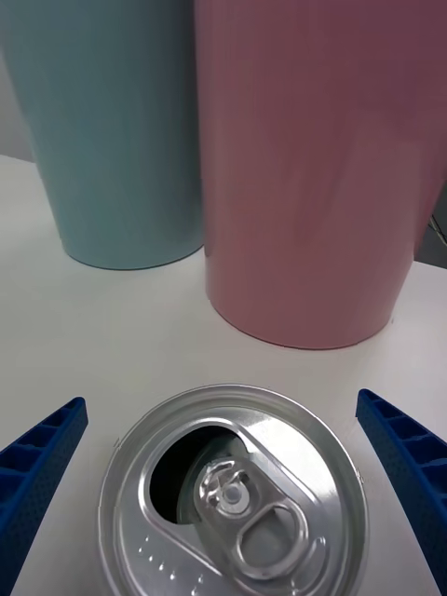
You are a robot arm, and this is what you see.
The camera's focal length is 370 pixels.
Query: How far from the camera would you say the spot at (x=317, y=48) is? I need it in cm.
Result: 14.3 cm or so.
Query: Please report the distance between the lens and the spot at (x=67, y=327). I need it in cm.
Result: It's roughly 26.2 cm from the lens.
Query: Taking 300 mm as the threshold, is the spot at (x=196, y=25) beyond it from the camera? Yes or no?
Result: No
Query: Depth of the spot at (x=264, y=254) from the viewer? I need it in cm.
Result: That's 21.2 cm.
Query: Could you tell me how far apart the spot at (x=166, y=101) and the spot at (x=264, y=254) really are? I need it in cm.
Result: That's roughly 13.2 cm.
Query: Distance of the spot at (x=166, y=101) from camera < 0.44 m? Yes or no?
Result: Yes
